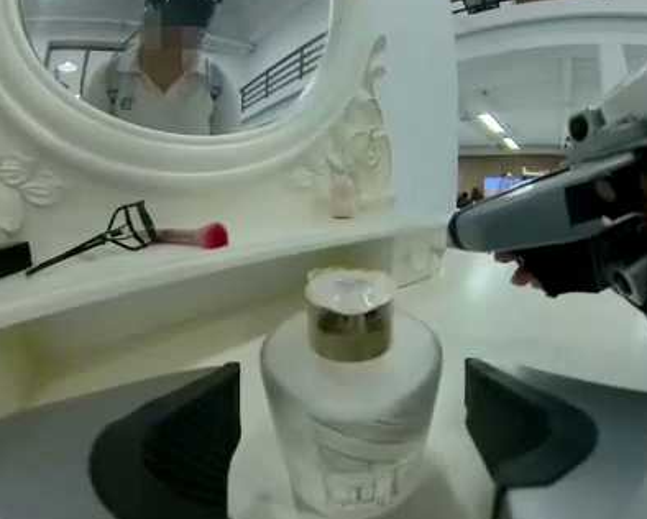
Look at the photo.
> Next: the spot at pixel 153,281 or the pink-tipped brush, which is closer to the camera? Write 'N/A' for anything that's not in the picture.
The spot at pixel 153,281
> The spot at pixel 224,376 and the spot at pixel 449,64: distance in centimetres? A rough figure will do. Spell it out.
Ninety-six centimetres
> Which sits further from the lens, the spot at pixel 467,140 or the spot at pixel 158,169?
The spot at pixel 467,140
